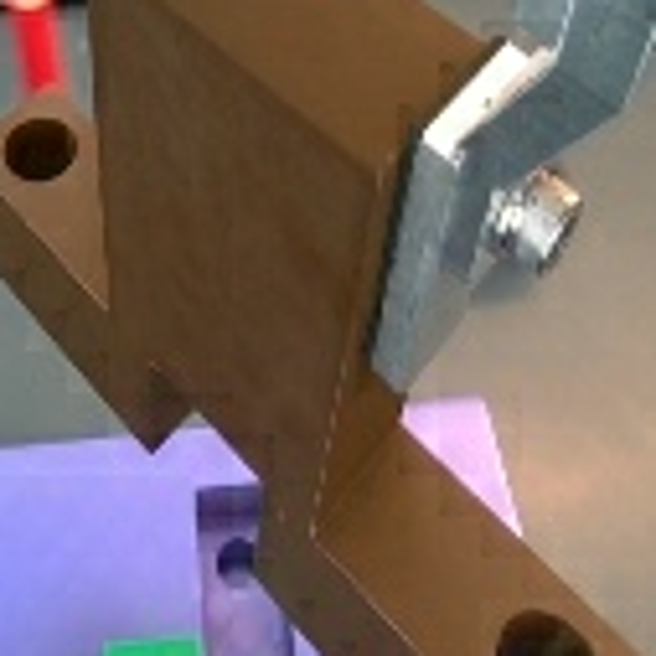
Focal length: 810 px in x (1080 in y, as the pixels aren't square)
the spot at pixel [281, 302] z distance from camera: 142 mm.
measured distance the spot at pixel [260, 565] to the spot at pixel [488, 333]: 295 mm.
closest between the spot at pixel [395, 617] and the spot at pixel [260, 565]: The spot at pixel [395, 617].
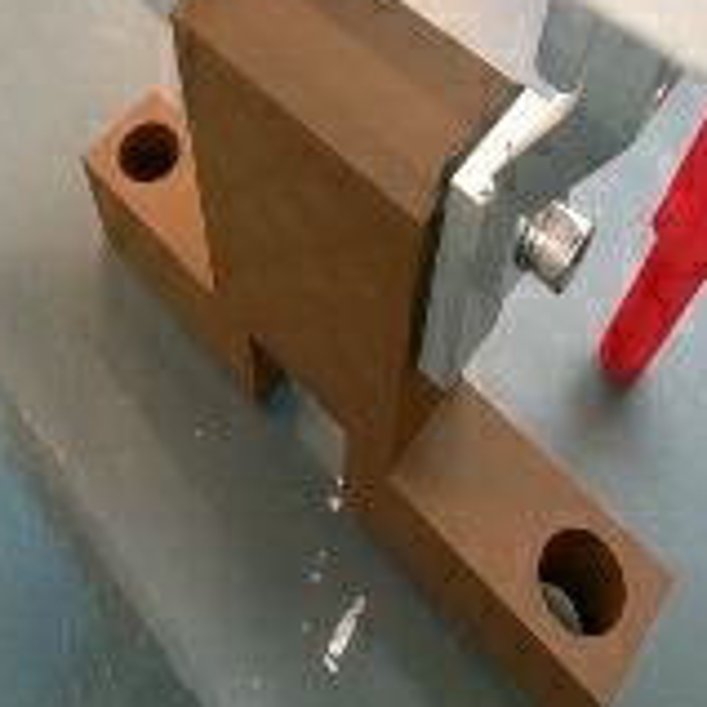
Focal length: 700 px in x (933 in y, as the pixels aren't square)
the spot at pixel [15, 140] z distance from camera: 246 mm.
measured distance the spot at pixel [273, 660] to the spot at pixel [495, 28]: 203 mm.
closest between the spot at pixel [629, 646] and the spot at pixel [544, 148]: The spot at pixel [544, 148].
